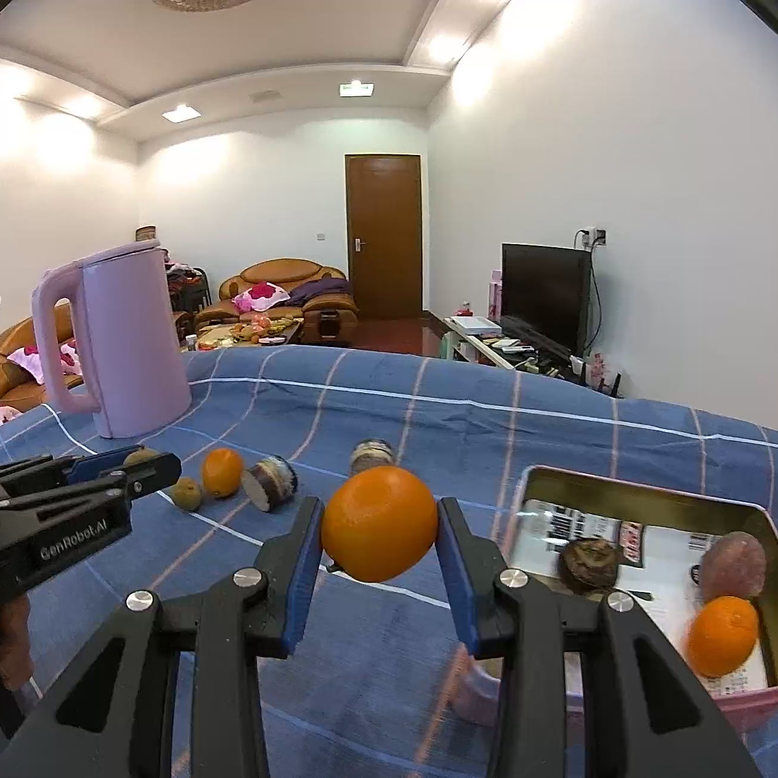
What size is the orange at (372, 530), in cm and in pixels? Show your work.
True size ≈ 3.8 cm
Endpoints: (338, 565), (421, 482)
Apparent size = sqrt((421 - 338)^2 + (565 - 482)^2) = 117 px
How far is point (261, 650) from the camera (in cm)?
6.5
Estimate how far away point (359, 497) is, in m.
0.112
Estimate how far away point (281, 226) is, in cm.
376.7
